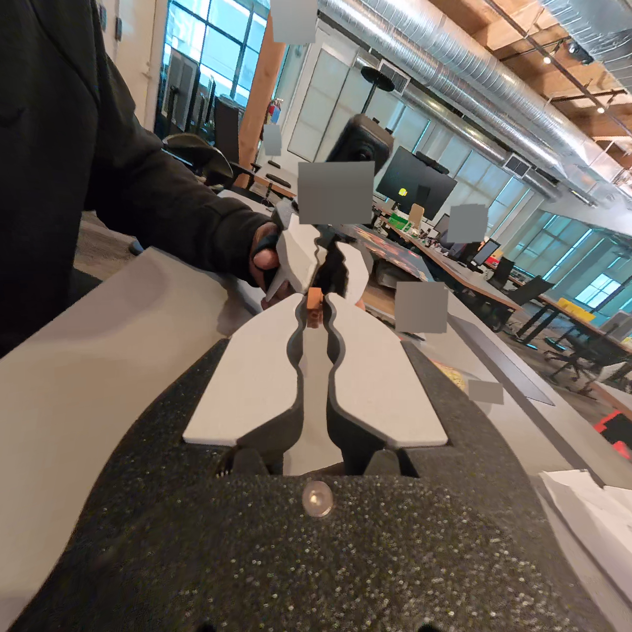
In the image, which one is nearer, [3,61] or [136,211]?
[3,61]

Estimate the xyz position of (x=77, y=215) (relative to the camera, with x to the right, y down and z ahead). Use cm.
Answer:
(-22.1, -9.3, 24.5)

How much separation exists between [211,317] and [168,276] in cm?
7.8

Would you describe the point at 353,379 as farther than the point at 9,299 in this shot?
No

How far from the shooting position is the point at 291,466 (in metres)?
0.182

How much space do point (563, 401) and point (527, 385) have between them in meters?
0.087

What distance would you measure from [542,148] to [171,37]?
22.835 feet

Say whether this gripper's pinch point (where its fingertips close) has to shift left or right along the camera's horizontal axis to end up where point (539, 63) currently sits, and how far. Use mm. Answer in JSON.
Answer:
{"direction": "right", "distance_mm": 3318}

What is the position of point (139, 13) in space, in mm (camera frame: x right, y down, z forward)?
(-1690, -2901, 2542)

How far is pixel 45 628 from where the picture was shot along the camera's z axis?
3.8 centimetres

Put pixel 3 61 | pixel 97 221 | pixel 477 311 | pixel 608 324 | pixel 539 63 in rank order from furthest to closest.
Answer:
pixel 539 63 > pixel 608 324 > pixel 477 311 > pixel 97 221 > pixel 3 61

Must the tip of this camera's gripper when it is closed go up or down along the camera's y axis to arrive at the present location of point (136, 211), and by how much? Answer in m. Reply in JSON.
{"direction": "up", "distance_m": 0.116}

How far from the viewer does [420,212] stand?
133.18 inches

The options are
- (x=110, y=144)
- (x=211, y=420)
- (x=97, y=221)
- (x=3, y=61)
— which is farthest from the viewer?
(x=97, y=221)

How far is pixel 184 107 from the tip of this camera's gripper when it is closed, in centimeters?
181.2

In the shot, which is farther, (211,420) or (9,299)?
(9,299)

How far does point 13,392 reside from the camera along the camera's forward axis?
0.485 ft

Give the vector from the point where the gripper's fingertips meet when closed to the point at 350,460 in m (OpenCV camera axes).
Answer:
(0.027, 0.120, 0.058)

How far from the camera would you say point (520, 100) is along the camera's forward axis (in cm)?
399.2

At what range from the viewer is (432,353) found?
42.4 centimetres

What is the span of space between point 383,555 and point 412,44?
19.790 ft

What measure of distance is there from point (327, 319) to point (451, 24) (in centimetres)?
538.9

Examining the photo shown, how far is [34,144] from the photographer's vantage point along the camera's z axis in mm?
189

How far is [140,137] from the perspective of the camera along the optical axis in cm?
30.8

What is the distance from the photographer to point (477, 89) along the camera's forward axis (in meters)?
4.162

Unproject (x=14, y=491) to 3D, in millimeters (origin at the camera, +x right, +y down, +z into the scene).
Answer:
(-135, 78, 119)

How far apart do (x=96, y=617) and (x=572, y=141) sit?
21.956 ft
